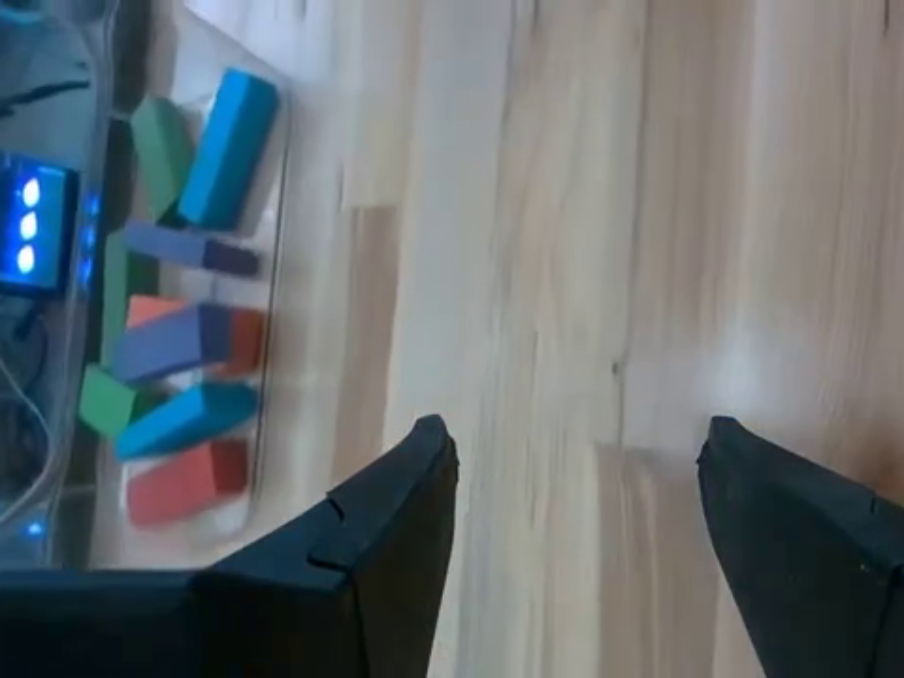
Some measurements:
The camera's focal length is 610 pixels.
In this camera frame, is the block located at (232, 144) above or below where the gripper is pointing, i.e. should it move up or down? Up.
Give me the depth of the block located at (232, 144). Roughly 28.7 cm.
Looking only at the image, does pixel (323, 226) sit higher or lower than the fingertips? Higher.
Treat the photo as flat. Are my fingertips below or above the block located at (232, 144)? Below.
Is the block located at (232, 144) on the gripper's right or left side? Left.
